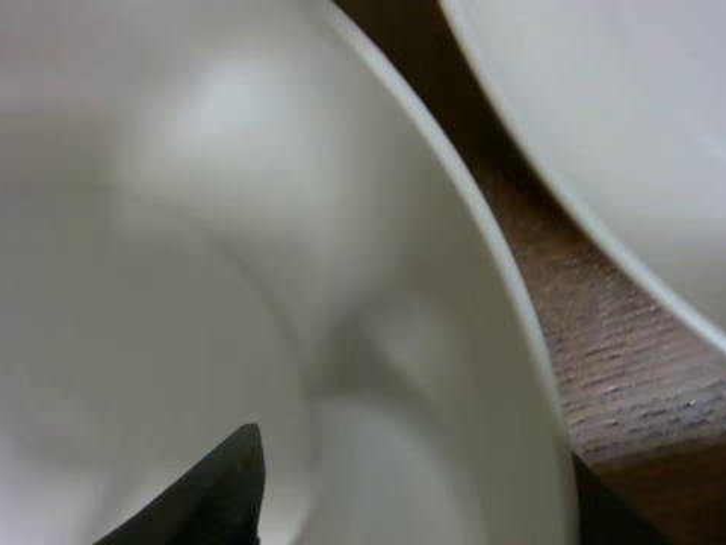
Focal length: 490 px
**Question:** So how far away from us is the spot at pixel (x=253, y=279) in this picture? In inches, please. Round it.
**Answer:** 5 inches.

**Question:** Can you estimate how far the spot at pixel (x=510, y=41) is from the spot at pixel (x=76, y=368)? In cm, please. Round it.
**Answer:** 13 centimetres.

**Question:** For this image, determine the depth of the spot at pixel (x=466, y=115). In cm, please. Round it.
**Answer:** 11 centimetres.

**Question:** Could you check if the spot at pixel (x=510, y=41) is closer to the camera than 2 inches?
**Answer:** No.

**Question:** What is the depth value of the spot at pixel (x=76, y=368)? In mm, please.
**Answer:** 128 millimetres.

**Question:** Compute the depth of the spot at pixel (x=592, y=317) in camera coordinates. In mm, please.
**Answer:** 106 millimetres.

